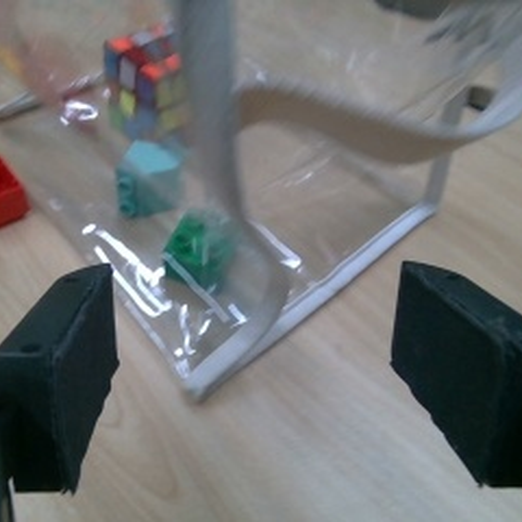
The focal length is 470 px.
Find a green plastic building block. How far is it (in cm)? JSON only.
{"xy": [201, 244], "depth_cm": 23.9}
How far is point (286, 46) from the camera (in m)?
0.428
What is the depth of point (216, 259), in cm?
23.7
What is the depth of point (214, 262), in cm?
23.7
